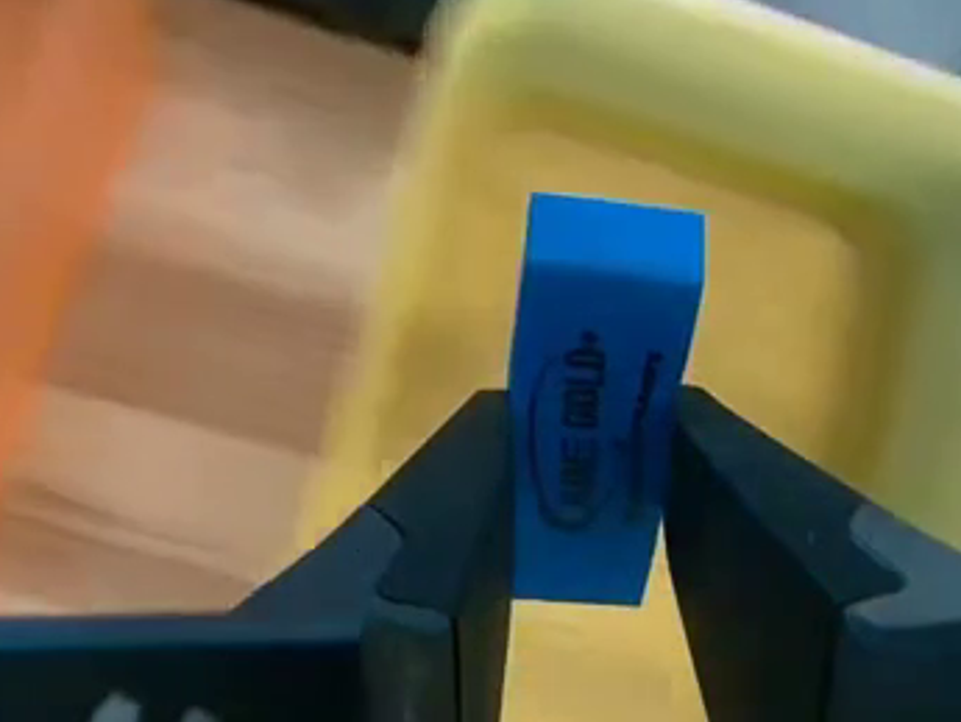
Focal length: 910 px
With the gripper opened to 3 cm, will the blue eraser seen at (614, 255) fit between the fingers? Yes.
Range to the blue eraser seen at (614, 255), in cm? Roughly 9.0 cm.
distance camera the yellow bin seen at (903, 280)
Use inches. Roughly 8.7 in.
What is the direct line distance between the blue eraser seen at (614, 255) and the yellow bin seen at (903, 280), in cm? Roughly 15.8 cm.
